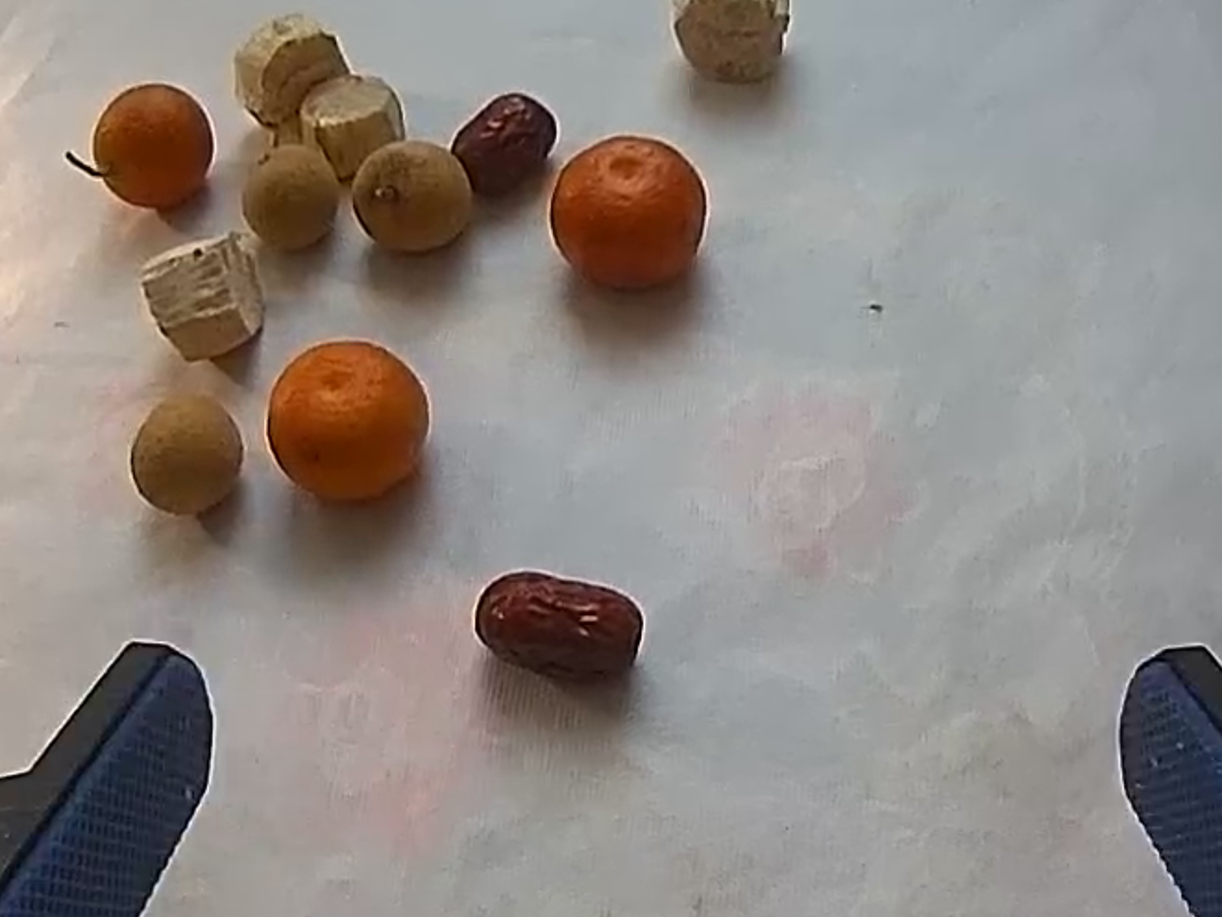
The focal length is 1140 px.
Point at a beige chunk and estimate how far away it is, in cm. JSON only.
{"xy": [200, 293], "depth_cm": 23.4}
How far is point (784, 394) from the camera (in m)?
0.24
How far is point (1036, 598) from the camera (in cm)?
20.3
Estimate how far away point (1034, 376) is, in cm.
23.3
